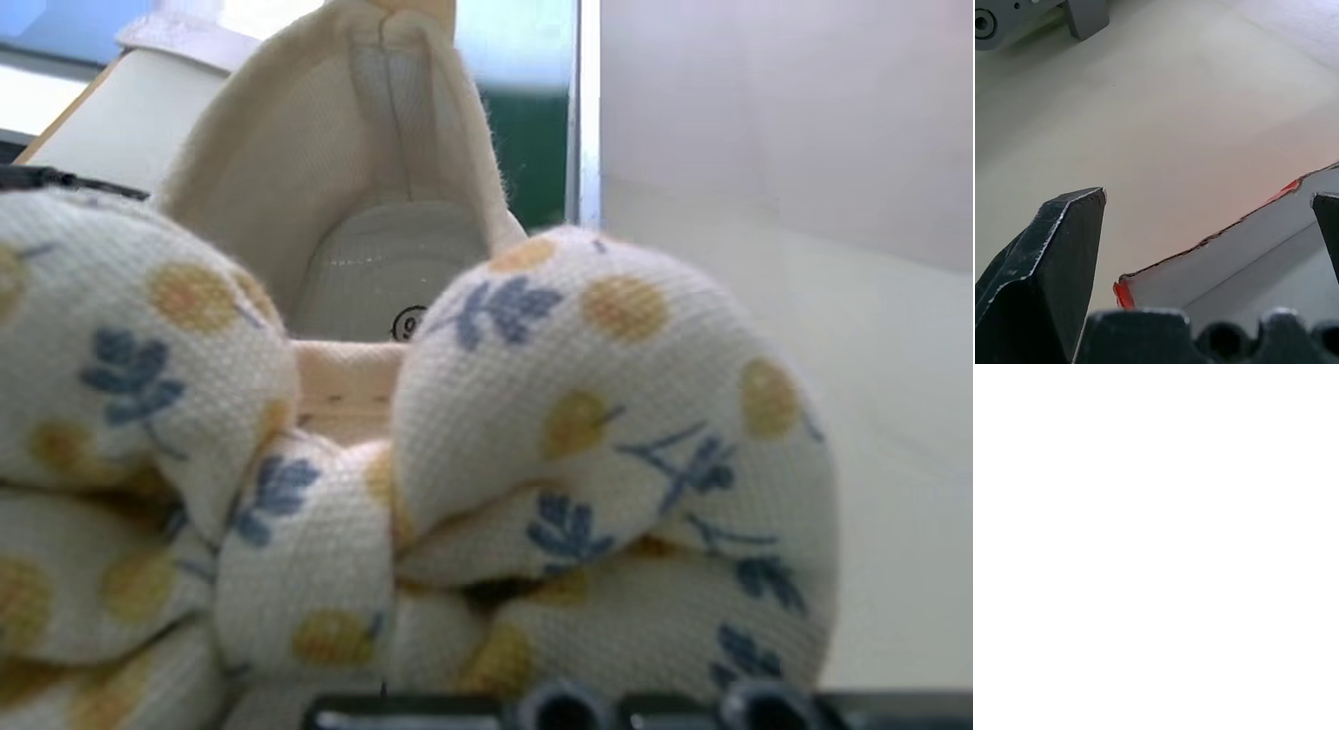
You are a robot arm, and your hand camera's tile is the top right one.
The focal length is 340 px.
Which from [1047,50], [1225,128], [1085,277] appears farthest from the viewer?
[1047,50]

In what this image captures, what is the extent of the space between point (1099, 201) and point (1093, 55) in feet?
0.771

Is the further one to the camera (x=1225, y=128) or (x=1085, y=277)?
(x=1225, y=128)

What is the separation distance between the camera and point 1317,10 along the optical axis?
324 millimetres

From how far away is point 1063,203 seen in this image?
3.10 inches

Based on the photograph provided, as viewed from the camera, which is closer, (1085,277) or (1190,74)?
(1085,277)

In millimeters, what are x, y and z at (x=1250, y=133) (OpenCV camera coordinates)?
(67, -35, 240)

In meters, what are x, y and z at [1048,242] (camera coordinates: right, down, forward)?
(-0.020, 0.011, 0.066)

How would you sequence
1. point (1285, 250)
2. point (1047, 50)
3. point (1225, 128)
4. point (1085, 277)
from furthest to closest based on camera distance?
point (1047, 50) → point (1225, 128) → point (1285, 250) → point (1085, 277)

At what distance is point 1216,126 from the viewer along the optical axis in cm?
24.5

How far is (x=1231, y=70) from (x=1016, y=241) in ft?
0.829

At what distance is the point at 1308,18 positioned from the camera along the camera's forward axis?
31.8 cm

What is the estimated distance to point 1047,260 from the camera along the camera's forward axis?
6.4 cm

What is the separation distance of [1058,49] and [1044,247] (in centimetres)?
28.3

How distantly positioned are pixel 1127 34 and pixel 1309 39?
16.7 centimetres

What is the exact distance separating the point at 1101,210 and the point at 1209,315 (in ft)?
0.332

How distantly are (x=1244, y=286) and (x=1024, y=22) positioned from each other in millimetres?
244

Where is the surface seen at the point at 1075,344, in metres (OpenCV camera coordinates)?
(-0.017, 0.033, 0.071)

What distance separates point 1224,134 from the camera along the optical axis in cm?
24.1

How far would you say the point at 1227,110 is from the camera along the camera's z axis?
0.255 meters

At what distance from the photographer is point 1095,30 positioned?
32.0 centimetres

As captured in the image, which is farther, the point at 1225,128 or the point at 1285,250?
the point at 1225,128

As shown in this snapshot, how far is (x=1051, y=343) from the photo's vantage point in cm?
6.5
